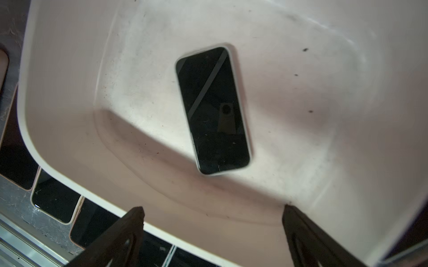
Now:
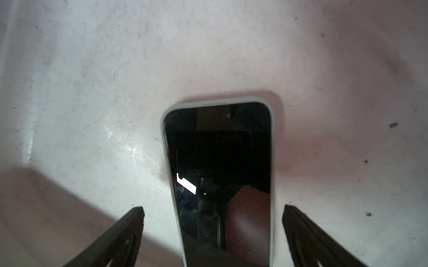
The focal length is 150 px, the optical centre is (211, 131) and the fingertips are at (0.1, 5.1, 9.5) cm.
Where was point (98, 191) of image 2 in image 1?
[143, 119]
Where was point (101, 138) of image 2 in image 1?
[144, 86]
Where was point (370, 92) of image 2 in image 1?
[283, 34]
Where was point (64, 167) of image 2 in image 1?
[126, 106]
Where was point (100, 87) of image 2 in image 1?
[144, 58]
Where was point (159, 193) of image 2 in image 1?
[176, 114]
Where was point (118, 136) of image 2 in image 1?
[153, 83]
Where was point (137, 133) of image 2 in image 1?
[163, 80]
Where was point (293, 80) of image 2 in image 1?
[240, 35]
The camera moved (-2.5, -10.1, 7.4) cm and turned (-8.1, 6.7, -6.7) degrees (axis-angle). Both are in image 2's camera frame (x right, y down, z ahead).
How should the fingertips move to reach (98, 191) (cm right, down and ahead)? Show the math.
Match in image 1: (143, 119)
Lens distortion: small
Without the rotation = (143, 119) rotated by (8.1, -6.7, 6.7) degrees = (122, 86)
Disparity in y = 86 - 191 = -105 px
Pixels from centre = 86 - 131 = -45 px
Depth = (focal length · move down - pixels from centre · move ahead) / disparity = (150 · (-10.1) - (-45) · 7.4) / (-105) = (-1515 - (-333)) / (-105) = -1182 / (-105) = 11.3 cm
Right of the camera ≈ -8.5 cm
Down from the camera ≈ 4.2 cm
Offset = (right, down, depth) - fingertips = (-8.5, 4.2, 11.3) - (0.1, 5.1, 9.5) = (-8.6, -0.9, 1.8) cm
Is that point where the fingertips would close? no
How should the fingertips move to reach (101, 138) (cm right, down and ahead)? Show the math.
Match in image 1: (144, 86)
Lens distortion: small
Without the rotation = (144, 86) rotated by (8.1, -6.7, 6.7) degrees = (125, 48)
Disparity in y = 48 - 138 = -90 px
Pixels from centre = 48 - 131 = -83 px
Depth = (focal length · move down - pixels from centre · move ahead) / disparity = (150 · (-10.1) - (-83) · 7.4) / (-90) = (-1515 - (-614.2)) / (-90) = -900.8 / (-90) = 10.0 cm
Right of the camera = (x - centre x) · depth / focal length = (101 - 211) · 10.0 / 150 = -7.3 cm
Down from the camera = (y - centre y) · depth / focal length = (138 - 131) · 10.0 / 150 = 0.5 cm
Offset = (right, down, depth) - fingertips = (-7.3, 0.5, 10.0) - (0.1, 5.1, 9.5) = (-7.4, -4.6, 0.5) cm
Is that point where the fingertips would close? no
